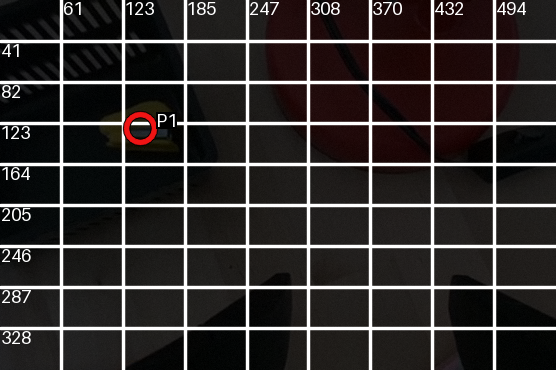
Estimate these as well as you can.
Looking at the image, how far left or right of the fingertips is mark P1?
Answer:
11.9 centimetres to the left
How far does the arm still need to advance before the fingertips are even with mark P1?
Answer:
13.0 centimetres
